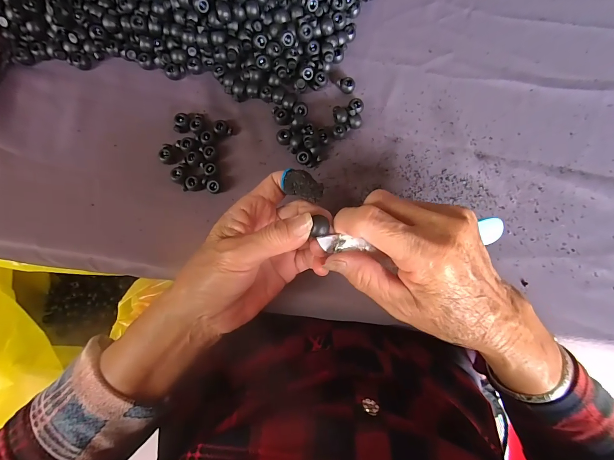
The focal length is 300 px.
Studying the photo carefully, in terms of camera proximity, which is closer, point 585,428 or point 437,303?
point 437,303

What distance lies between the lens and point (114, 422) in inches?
8.39

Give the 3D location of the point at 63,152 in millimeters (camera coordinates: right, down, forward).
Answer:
(-242, -77, 300)

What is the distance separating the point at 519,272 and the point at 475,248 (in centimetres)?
17.0

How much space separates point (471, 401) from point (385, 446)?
0.180 m

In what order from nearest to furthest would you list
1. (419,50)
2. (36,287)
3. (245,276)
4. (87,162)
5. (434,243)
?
(434,243) → (245,276) → (87,162) → (419,50) → (36,287)

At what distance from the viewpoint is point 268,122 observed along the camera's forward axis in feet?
1.027

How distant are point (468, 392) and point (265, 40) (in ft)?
1.396

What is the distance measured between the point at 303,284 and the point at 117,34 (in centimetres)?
32.1

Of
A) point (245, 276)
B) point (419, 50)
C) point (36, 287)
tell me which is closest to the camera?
point (245, 276)

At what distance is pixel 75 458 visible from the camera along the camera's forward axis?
0.678 ft

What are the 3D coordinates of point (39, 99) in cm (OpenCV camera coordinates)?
(-27.4, -13.4, 31.0)

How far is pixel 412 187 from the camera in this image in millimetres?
311

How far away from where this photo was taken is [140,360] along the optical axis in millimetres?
212

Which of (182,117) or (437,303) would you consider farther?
(182,117)

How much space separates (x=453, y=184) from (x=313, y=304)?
0.191 metres

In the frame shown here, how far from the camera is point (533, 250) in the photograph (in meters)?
0.307

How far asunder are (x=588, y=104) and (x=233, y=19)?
397 mm

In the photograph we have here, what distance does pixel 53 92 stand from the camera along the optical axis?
12.34 inches

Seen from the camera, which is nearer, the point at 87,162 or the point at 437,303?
the point at 437,303

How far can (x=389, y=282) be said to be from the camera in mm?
186

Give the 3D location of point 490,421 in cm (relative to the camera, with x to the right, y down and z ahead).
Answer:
(19.5, 20.4, 32.1)

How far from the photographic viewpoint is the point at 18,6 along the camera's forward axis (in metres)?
0.299
